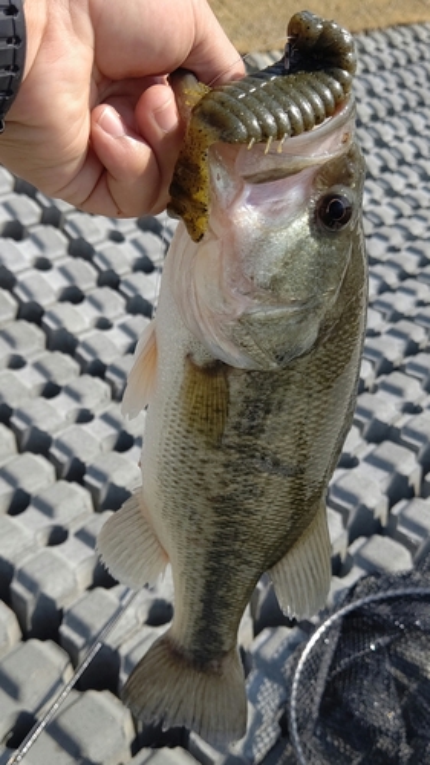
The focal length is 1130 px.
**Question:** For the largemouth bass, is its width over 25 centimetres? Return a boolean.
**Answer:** false

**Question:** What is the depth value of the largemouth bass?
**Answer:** approximately 55.9 centimetres

